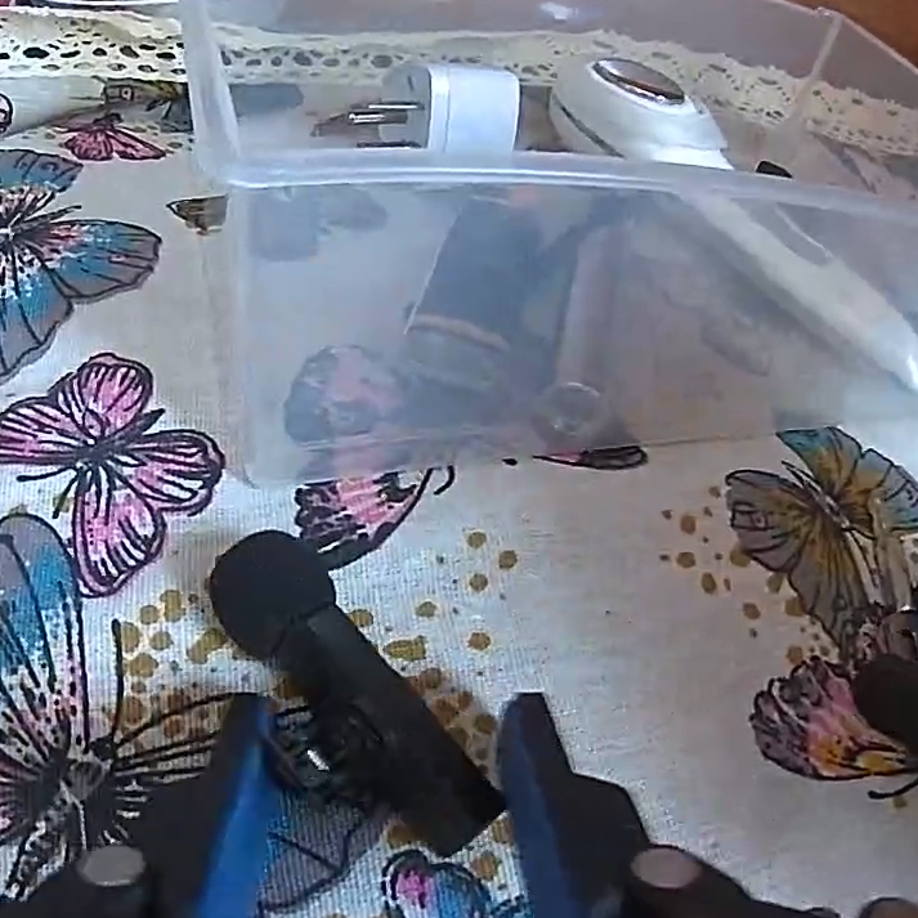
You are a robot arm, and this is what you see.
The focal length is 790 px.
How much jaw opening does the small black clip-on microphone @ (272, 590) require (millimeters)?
15 mm
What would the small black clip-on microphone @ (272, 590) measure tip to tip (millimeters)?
63 mm
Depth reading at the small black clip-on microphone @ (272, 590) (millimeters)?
129 mm
